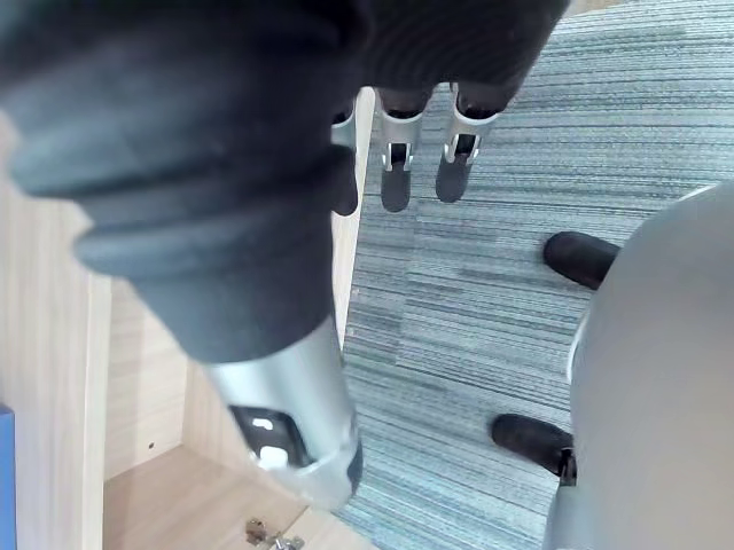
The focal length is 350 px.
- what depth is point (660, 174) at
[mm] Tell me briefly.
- The photo places point (660, 174) at a depth of 484 millimeters.
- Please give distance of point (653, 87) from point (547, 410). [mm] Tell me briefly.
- The 3D distance between point (653, 87) and point (547, 410) comes to 499 millimeters.
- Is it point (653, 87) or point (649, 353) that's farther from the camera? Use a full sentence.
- Of point (653, 87) and point (649, 353), the one with the larger depth is point (653, 87).
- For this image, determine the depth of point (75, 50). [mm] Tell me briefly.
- The distance between the lens and point (75, 50) is 36 millimeters.
